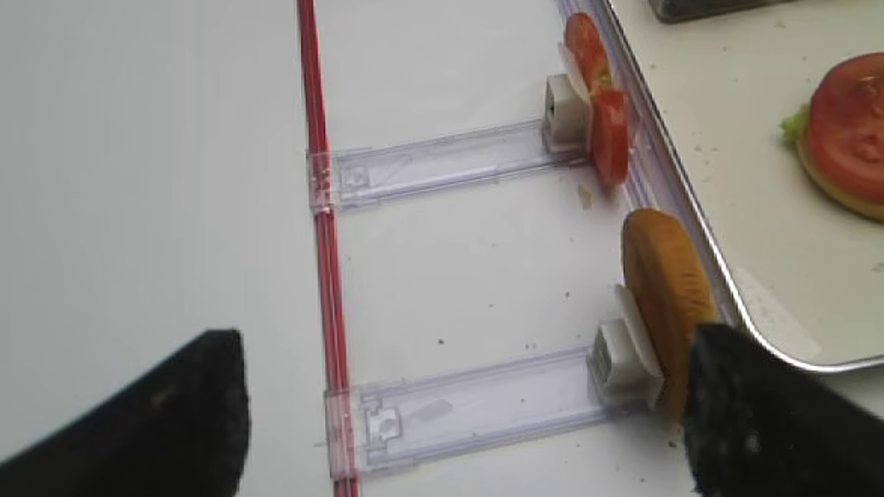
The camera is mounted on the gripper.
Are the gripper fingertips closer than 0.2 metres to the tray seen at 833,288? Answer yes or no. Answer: no
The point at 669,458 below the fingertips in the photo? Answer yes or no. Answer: yes
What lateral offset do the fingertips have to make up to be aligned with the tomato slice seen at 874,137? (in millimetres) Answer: 190 right
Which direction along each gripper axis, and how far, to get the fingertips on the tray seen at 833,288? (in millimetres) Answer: 168 right / 86 down / 195 forward
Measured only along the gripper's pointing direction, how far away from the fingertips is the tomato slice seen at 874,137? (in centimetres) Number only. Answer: 22.4
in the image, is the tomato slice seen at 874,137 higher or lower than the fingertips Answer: higher
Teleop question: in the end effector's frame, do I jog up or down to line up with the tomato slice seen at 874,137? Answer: down
